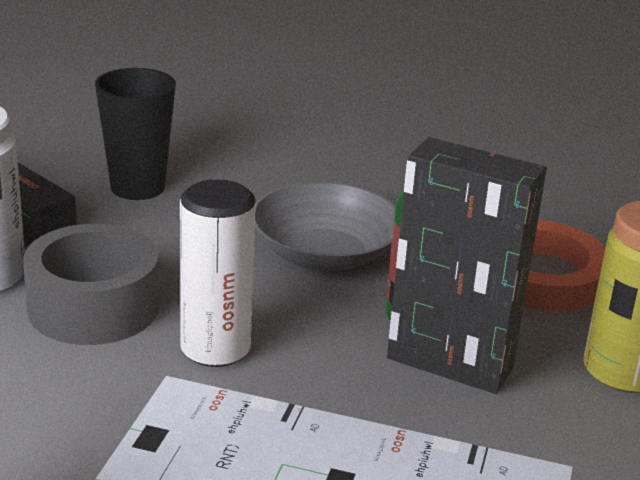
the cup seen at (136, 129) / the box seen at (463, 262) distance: 36 centimeters
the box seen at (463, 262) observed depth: 85 centimeters
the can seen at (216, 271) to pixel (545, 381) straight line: 26 centimeters
